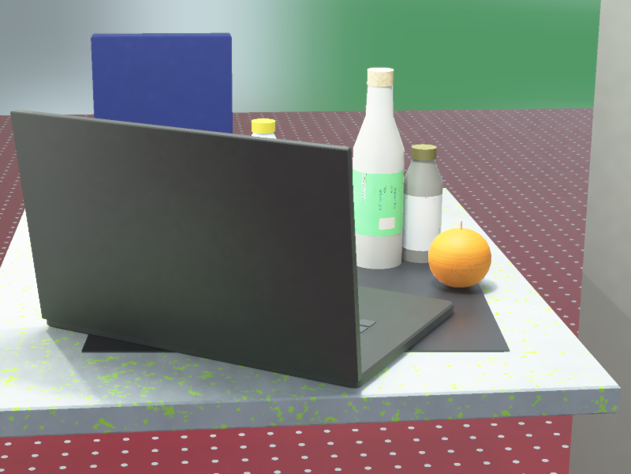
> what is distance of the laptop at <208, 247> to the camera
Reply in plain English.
It's 1.17 m away.
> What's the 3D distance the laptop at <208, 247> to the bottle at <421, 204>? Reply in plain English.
They're about 0.41 m apart.
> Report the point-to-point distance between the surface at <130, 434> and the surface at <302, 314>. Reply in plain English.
That's roughly 1.51 m.
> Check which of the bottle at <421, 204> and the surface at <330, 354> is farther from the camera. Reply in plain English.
The bottle at <421, 204> is further away.
